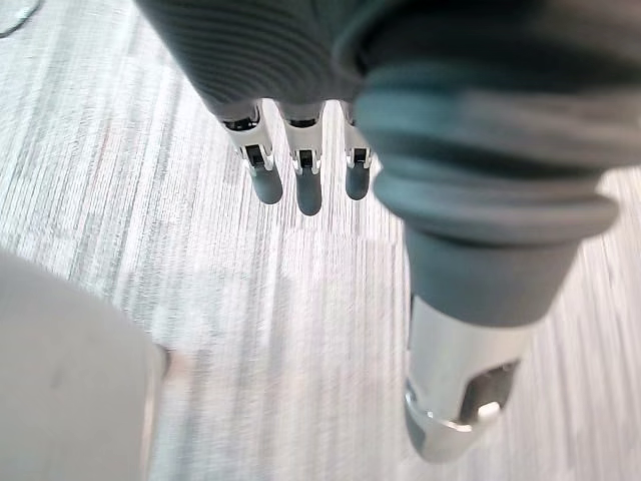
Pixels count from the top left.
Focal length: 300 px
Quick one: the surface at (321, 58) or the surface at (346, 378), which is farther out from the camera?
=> The surface at (346, 378).
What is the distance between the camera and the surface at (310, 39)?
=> 6.3 cm.
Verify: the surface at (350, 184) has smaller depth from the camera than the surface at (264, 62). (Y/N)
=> N.
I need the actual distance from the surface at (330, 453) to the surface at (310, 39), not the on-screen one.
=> 66.4 cm.
